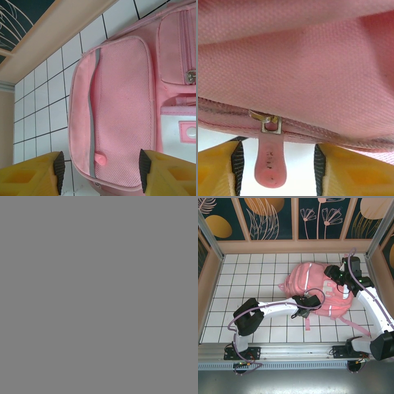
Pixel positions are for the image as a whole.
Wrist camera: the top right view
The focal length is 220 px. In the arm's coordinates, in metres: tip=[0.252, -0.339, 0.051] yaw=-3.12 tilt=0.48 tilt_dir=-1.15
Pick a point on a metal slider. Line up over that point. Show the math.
Metal slider: at (271, 124)
Where the gripper would land: (278, 153)
Gap right in the picture ≈ -0.001 m
Gap up in the picture ≈ 0.015 m
Picture right, in the arm's axes = (cos(yaw), sin(yaw)) = (cos(-3.12), sin(-3.12)) = (-1.000, -0.022)
Picture up, in the arm's axes = (-sin(yaw), cos(yaw)) = (0.022, -1.000)
Move = gap right × picture right + gap up × picture up = -0.001 × (-1.000, -0.022) + 0.015 × (0.022, -1.000) = (0.001, -0.015) m
Target = tip + move = (0.252, -0.339) + (0.001, -0.015) = (0.253, -0.354) m
Length of the move = √(0.001² + (-0.015)²) = 0.015 m
Already lined up (within 0.02 m)? 0.015 < 0.02, so yes
